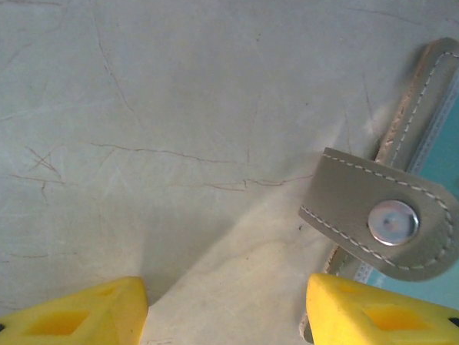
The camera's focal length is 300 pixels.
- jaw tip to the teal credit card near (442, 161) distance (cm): 7.9
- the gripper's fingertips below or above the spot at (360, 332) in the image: above
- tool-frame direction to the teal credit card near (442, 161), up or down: up
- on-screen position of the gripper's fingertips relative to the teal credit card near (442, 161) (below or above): below
